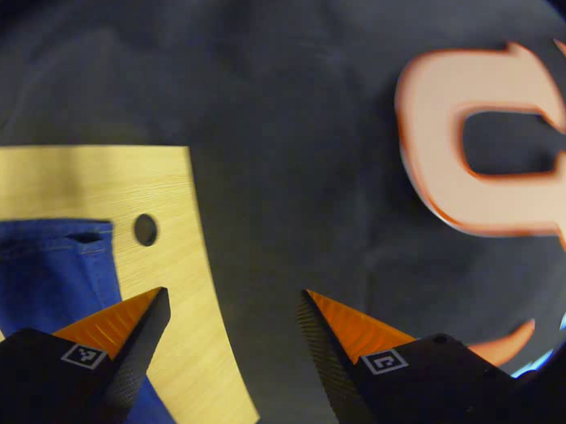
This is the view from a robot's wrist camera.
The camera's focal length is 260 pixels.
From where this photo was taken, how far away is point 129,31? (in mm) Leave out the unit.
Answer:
327
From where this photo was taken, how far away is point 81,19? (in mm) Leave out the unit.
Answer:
250
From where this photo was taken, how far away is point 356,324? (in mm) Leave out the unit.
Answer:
114
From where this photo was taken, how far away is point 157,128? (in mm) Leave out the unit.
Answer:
488
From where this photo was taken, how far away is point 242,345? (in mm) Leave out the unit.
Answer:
683
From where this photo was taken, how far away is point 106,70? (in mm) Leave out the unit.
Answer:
387
